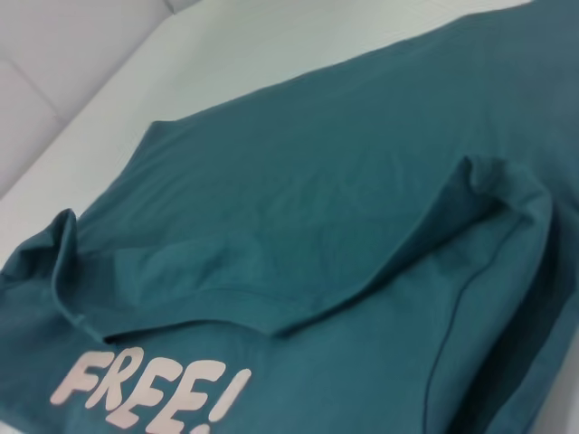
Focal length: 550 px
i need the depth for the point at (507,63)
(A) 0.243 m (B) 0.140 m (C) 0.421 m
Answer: C
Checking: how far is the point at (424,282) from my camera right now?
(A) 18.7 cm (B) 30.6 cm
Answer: B
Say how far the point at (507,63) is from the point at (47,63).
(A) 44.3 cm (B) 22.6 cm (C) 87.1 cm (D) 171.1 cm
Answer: C
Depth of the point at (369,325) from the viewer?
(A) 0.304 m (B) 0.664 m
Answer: A
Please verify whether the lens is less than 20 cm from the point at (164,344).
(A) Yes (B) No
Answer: B
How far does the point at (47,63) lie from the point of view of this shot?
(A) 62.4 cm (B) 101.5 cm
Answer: B
